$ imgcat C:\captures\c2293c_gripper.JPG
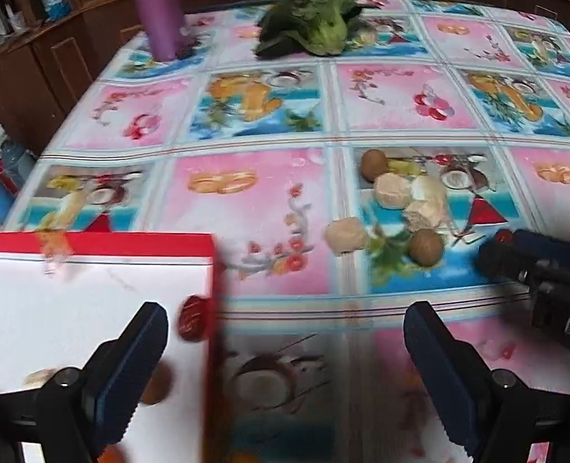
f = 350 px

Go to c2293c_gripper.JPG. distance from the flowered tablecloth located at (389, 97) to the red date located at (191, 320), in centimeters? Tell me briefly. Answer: Approximately 26.6 cm.
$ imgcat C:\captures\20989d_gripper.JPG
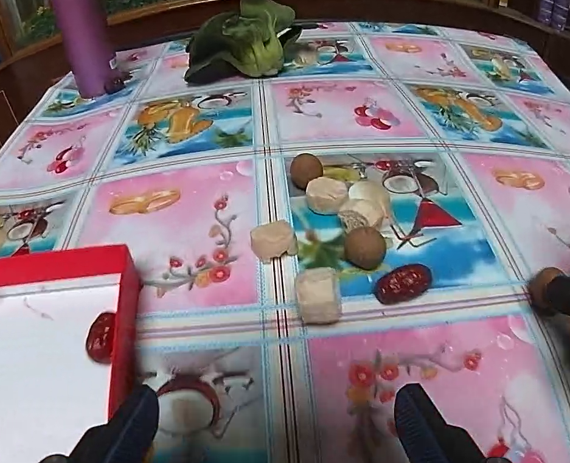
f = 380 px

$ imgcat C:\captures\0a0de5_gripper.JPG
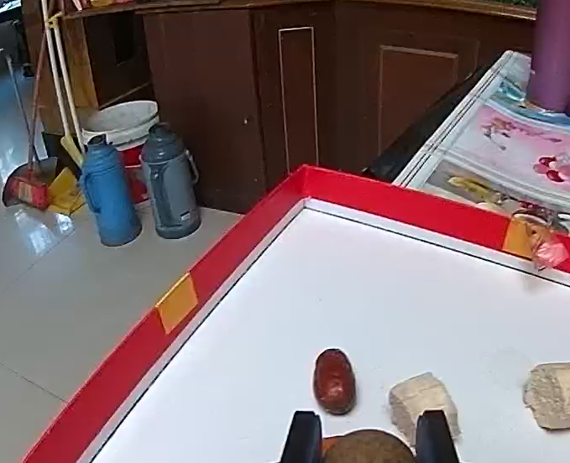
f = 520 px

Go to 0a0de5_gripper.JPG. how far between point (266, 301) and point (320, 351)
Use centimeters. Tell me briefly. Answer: 4.1 cm
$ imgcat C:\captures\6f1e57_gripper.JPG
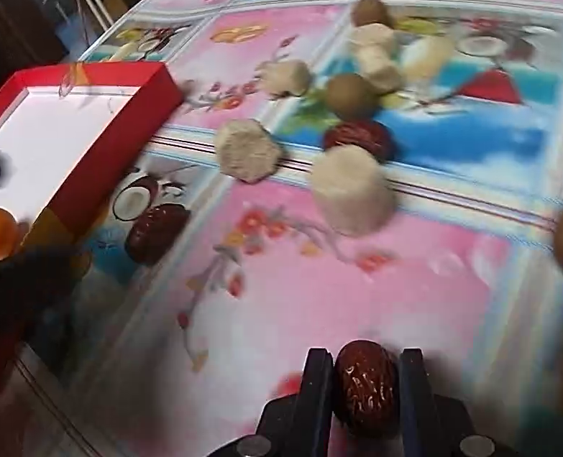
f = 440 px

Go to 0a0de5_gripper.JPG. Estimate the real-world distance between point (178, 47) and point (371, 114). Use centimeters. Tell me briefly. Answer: It's about 63.2 cm.
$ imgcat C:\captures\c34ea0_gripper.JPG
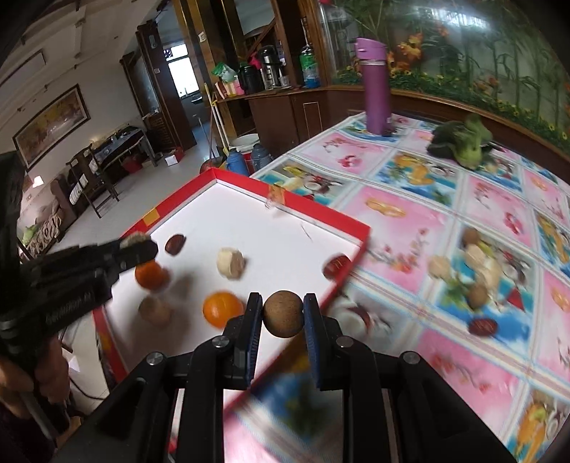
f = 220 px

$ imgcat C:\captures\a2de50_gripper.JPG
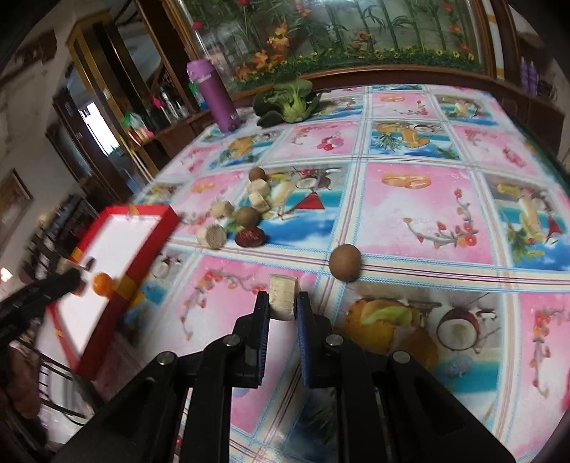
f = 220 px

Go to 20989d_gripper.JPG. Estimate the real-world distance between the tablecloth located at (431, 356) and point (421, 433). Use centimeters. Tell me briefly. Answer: About 8.5 cm, straight-line.
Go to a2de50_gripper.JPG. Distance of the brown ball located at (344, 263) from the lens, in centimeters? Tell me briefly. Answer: It's roughly 13.8 cm from the lens.
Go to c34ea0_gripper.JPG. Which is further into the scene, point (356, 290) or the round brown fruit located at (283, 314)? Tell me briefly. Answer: Point (356, 290), I'd say.
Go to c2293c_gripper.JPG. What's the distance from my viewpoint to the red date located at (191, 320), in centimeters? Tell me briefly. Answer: Close to 17.5 cm.
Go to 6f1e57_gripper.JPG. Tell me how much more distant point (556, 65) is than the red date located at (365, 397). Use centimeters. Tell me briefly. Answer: Depth difference is 6.3 cm.
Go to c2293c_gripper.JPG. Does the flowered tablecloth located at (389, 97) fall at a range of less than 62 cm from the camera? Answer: Yes
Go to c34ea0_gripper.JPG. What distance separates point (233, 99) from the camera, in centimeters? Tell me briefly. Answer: Estimated at 151.9 cm.
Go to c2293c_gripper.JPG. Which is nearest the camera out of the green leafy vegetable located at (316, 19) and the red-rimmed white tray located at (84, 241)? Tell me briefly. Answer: The red-rimmed white tray is closer to the camera.
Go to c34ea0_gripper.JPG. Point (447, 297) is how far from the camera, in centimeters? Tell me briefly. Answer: Approximately 15.4 cm.
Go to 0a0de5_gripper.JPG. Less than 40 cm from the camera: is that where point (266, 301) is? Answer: Yes
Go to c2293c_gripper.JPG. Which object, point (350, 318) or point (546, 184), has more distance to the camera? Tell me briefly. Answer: Point (546, 184), I'd say.
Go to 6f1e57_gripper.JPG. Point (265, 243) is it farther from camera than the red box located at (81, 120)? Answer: No
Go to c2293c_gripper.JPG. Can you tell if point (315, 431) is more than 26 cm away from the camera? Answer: No
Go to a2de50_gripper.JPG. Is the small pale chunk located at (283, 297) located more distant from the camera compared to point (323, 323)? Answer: Yes
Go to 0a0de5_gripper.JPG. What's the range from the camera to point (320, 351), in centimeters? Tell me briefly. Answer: Depth: 22.3 cm.
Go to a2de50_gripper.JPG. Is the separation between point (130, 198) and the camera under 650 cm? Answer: Yes
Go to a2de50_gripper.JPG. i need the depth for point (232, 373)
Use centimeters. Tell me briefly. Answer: 6.5 cm, roughly.
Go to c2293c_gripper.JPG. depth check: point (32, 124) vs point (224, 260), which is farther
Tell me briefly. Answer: The farther one is point (32, 124).
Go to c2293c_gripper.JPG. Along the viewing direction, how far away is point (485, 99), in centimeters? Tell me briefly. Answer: Point (485, 99) sits about 29.9 cm away.
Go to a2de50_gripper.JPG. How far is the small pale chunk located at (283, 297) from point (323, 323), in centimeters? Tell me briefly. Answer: They're about 3.0 cm apart.
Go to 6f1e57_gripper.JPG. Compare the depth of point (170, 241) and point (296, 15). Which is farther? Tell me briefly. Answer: Point (296, 15) is deeper.
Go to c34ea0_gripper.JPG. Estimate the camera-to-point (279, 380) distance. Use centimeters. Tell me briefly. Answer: It's 13.8 cm away.
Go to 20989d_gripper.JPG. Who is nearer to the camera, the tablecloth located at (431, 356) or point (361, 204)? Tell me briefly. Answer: I'd say the tablecloth located at (431, 356).
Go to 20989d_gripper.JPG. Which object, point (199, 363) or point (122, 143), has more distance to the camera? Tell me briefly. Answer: Point (122, 143) is further away.
